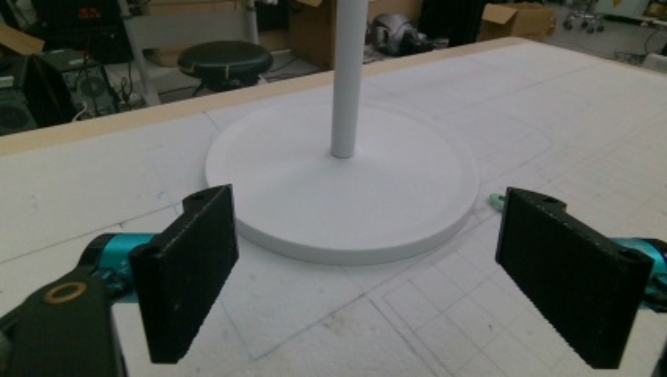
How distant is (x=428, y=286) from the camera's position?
0.18m

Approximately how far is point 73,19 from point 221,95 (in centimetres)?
247.1

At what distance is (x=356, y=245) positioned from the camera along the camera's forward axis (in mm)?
192

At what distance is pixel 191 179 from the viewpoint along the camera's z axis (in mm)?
251

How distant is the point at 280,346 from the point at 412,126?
22.7cm

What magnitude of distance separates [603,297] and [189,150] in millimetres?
283

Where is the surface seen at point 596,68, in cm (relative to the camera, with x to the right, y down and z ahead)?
(40.0, -18.3, 51.4)

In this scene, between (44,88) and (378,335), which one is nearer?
(378,335)

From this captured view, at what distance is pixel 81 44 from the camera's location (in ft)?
7.15

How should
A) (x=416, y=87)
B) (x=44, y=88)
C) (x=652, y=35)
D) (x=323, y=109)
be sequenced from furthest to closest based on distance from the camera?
1. (x=652, y=35)
2. (x=44, y=88)
3. (x=416, y=87)
4. (x=323, y=109)

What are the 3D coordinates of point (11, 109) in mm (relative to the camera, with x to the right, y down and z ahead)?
(-1019, -252, 1074)

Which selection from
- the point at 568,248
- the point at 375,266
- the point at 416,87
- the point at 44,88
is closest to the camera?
the point at 568,248

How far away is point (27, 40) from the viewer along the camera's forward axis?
1873 millimetres

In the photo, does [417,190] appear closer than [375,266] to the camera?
No

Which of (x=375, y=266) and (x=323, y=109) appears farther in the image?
(x=323, y=109)

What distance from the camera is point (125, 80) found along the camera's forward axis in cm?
187.8

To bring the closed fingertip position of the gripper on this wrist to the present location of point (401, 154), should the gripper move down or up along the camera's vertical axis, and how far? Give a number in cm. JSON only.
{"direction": "up", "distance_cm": 3.5}

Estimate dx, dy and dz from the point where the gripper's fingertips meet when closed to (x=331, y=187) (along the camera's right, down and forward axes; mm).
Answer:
(-11, -8, 121)

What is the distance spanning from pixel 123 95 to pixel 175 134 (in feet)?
6.00

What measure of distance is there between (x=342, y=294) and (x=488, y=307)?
0.08 metres

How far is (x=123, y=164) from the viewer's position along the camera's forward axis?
0.858 ft

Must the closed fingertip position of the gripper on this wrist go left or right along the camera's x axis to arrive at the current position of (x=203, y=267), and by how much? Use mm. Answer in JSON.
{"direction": "left", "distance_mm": 41}

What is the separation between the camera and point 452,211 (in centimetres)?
22.2

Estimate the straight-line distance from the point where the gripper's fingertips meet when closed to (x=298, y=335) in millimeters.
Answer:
81

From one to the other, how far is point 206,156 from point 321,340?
18.2cm

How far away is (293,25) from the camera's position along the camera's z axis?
8.119 feet

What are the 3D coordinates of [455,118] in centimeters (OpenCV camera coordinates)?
(12.6, -7.3, 35.3)
